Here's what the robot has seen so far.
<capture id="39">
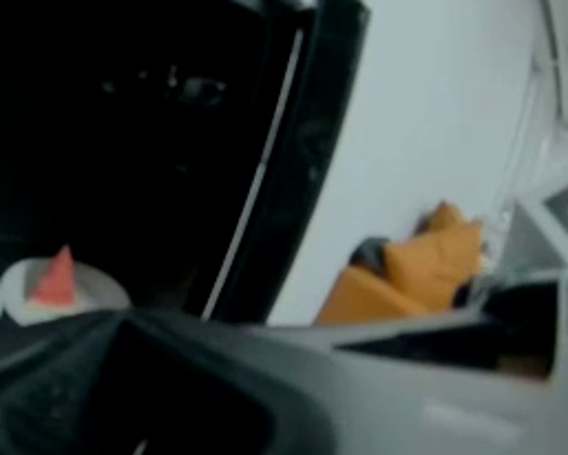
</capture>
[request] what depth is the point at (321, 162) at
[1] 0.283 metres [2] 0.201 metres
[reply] [1] 0.283 metres
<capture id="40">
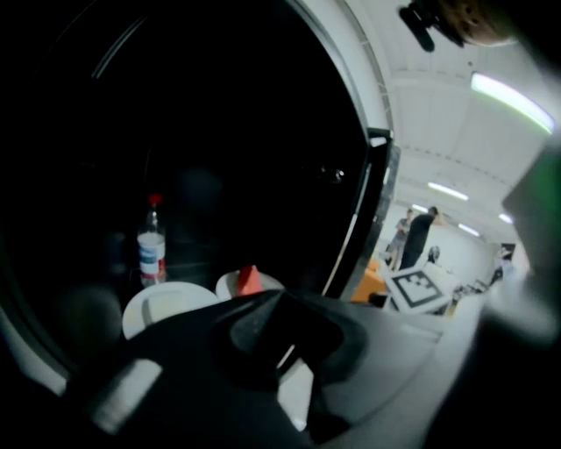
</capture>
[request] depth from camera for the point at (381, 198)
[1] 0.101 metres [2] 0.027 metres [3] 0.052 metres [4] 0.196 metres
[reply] [4] 0.196 metres
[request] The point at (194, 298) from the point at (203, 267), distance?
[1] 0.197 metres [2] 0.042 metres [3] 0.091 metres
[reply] [1] 0.197 metres
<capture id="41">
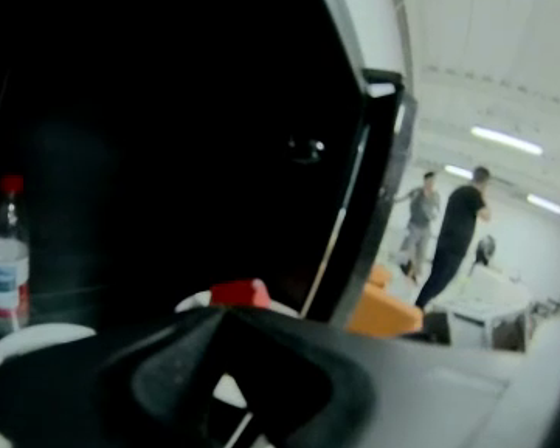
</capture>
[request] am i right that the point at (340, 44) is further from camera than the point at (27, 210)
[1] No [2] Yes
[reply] [1] No
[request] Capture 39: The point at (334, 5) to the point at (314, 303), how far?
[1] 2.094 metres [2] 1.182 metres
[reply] [2] 1.182 metres
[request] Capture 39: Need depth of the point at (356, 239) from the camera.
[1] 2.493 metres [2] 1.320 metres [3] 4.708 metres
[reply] [2] 1.320 metres
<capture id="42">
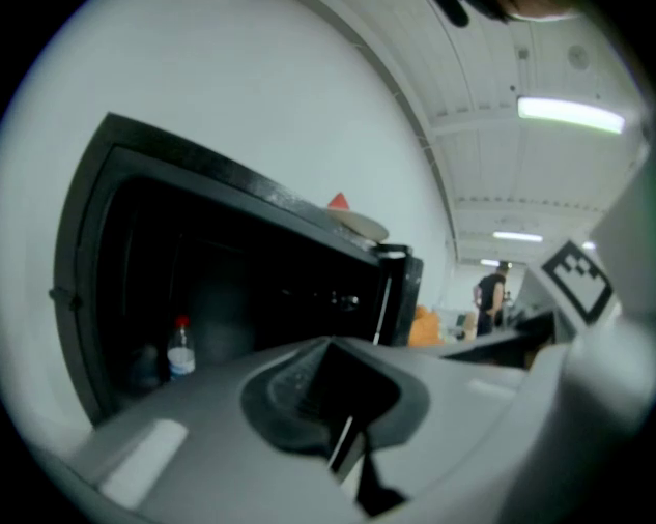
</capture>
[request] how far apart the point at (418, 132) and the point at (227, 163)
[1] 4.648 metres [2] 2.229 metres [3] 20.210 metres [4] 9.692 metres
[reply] [2] 2.229 metres
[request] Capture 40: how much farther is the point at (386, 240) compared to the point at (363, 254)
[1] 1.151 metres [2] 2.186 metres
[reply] [2] 2.186 metres
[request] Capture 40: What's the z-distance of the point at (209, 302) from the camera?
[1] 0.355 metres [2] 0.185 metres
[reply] [2] 0.185 metres
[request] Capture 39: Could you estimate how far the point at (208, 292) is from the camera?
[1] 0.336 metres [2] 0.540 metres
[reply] [1] 0.336 metres
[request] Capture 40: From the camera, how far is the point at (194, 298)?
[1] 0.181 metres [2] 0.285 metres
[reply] [1] 0.181 metres
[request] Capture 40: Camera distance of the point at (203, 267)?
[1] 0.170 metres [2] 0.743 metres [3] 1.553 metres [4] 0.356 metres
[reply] [4] 0.356 metres
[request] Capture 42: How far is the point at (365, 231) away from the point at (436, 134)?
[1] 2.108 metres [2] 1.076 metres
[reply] [1] 2.108 metres
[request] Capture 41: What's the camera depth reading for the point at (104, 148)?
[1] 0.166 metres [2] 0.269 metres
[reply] [2] 0.269 metres
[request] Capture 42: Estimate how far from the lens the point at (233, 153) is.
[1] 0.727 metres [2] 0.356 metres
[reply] [2] 0.356 metres
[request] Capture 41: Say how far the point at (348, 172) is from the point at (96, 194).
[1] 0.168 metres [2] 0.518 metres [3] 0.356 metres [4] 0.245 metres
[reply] [3] 0.356 metres
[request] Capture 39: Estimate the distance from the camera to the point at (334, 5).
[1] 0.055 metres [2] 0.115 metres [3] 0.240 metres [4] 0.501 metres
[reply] [3] 0.240 metres
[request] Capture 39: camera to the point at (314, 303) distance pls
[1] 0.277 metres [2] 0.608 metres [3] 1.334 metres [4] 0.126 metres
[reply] [3] 1.334 metres
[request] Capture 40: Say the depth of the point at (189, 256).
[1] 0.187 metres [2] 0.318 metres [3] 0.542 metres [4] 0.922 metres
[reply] [2] 0.318 metres
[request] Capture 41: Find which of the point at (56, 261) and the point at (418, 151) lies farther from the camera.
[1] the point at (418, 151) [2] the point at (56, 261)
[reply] [1] the point at (418, 151)
